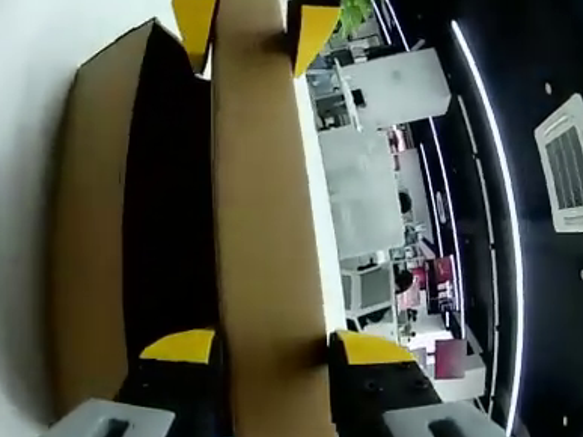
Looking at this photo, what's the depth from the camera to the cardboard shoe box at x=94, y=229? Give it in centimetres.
14.4 centimetres
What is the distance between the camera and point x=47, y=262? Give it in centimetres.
16.3 centimetres
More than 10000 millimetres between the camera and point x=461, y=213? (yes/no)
no
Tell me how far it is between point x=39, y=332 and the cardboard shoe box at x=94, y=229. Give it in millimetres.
89 millimetres
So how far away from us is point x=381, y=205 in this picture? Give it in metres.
1.141 metres
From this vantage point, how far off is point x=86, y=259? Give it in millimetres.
143 millimetres
